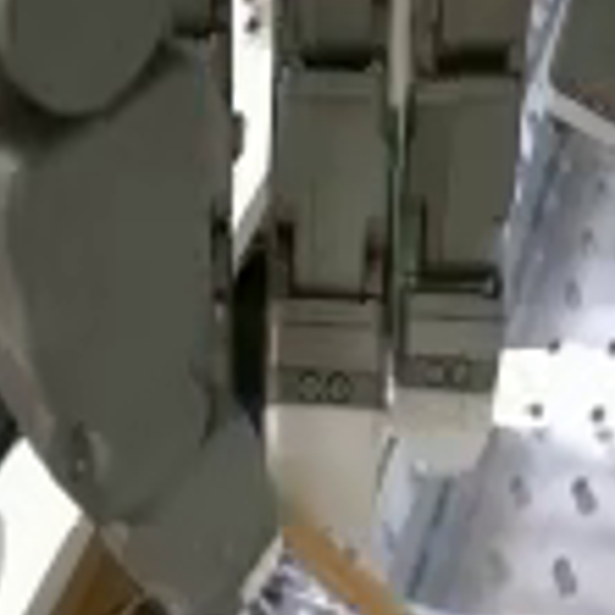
distance camera the surface at column 490, row 595
Answer:
281 mm
Checking: how far is the surface at column 578, row 224 from my camera right now?
Answer:
360 mm
What's the z-distance of the surface at column 36, row 606 from the camera?
Answer:
536 mm
Which one is more in the foreground, the surface at column 484, row 545 or the surface at column 545, row 218?
Answer:
The surface at column 484, row 545
please estimate depth for the surface at column 612, row 168
Answer:
364 mm
From the camera, how far is the surface at column 534, row 246?
Answer:
368 mm
